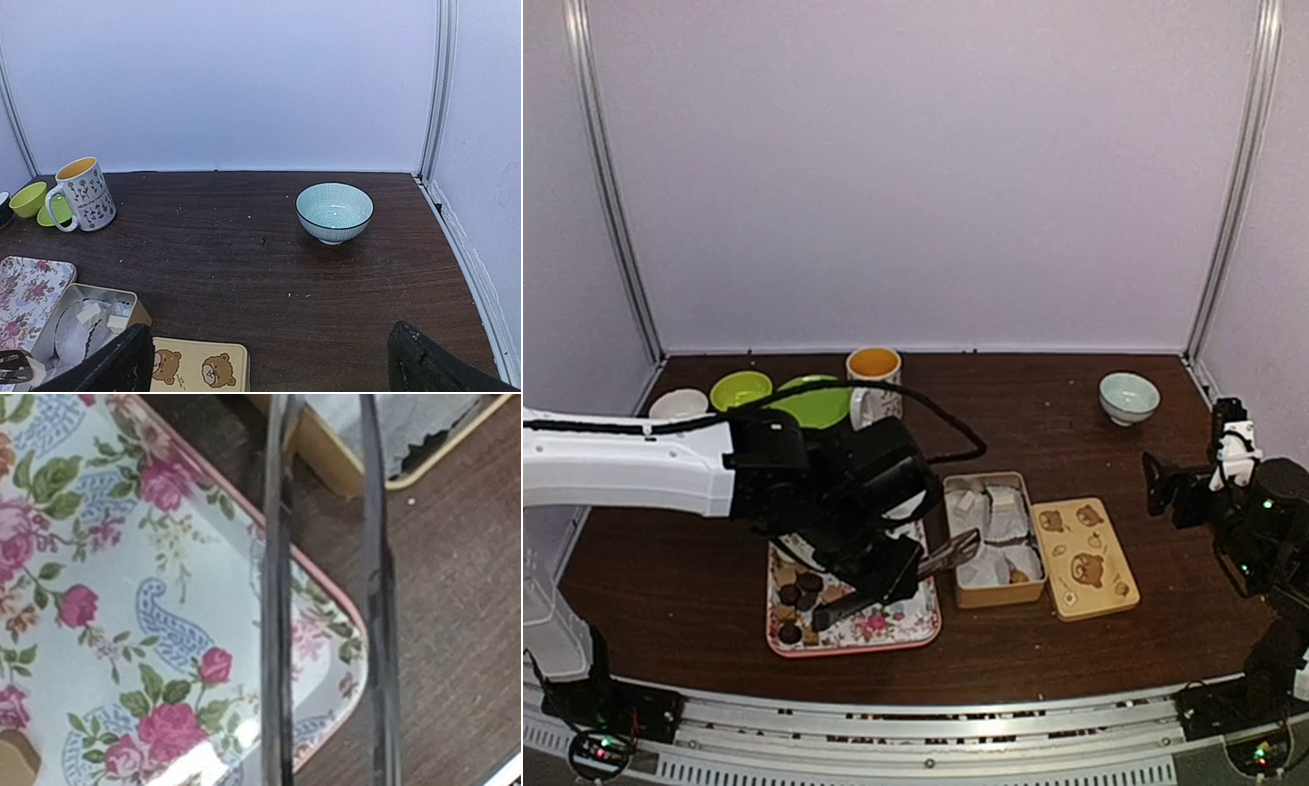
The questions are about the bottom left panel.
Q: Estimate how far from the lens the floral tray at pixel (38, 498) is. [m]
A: 0.182 meters
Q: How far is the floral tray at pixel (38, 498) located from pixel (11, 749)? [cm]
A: 8.9 centimeters
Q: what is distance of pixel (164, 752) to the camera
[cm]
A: 19.7 centimeters
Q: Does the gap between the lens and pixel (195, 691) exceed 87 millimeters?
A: yes
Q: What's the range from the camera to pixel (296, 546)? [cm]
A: 19.9 centimeters
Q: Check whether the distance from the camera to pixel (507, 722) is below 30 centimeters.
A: yes
